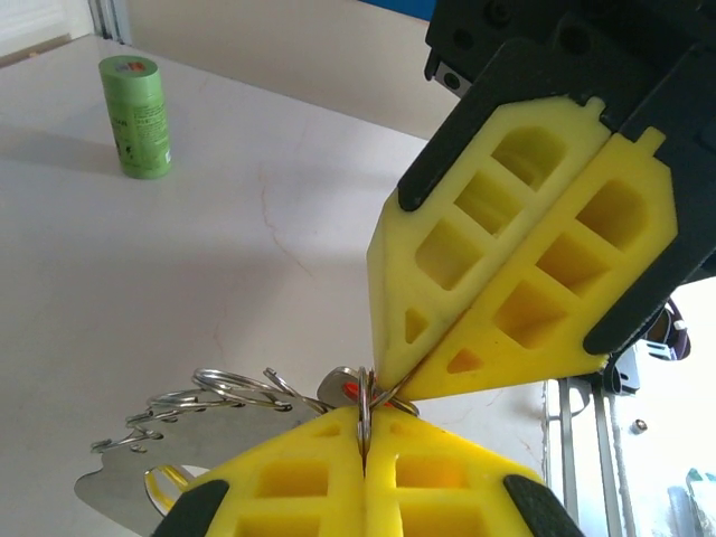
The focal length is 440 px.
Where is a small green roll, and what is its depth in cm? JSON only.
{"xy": [130, 77], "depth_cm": 38.0}
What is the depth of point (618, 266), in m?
0.077
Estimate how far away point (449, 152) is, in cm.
8.1
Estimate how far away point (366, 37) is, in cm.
63.8
